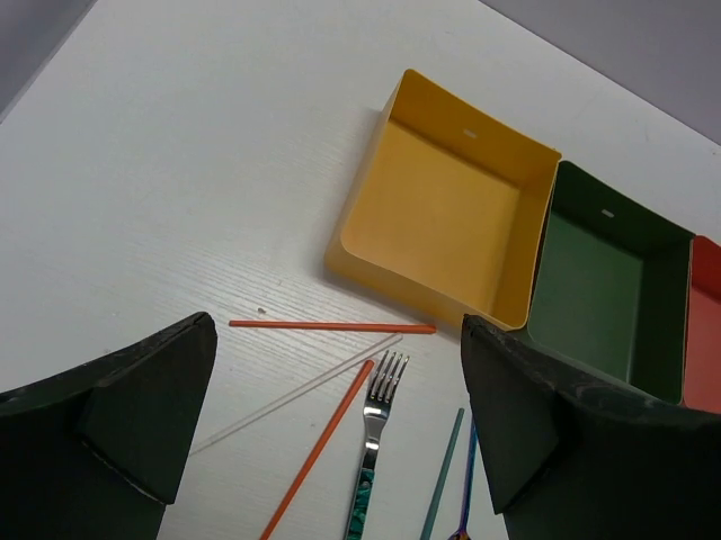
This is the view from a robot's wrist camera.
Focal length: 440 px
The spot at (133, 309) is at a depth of 347 millimeters.
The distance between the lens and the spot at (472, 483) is 393 millimeters.
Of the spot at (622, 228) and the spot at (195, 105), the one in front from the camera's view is the spot at (195, 105).
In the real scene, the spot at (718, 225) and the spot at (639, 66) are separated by 242 millimeters, point to point.
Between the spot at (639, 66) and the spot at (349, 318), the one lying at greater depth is the spot at (639, 66).
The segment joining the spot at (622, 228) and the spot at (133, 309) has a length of 513 millimeters.
